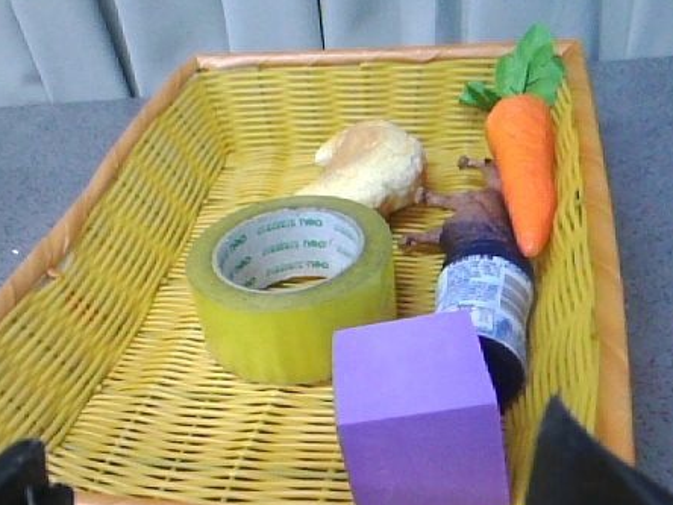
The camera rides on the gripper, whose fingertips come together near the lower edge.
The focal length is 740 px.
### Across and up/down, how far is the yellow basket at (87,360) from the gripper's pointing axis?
left: 10.8 cm, down: 11.0 cm

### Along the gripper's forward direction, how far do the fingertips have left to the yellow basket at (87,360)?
around 26.4 cm

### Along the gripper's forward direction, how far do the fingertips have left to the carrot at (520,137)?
around 33.8 cm

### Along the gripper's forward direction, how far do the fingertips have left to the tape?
around 23.3 cm

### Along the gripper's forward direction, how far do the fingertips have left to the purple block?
around 13.9 cm

